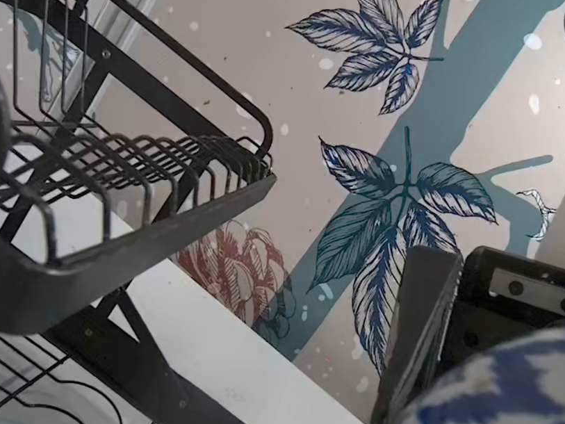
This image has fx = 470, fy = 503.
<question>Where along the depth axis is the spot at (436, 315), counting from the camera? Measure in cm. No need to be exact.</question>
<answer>It's about 15 centimeters away.</answer>
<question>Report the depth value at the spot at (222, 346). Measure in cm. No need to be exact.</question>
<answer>I'd say 61 centimeters.</answer>
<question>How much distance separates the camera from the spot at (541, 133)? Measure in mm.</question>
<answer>It's 627 millimeters away.</answer>
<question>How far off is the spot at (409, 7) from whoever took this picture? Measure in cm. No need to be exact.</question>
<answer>It's about 65 centimeters away.</answer>
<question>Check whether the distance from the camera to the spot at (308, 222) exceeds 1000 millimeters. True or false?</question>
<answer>False</answer>
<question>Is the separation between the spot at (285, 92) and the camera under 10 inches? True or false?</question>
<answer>False</answer>
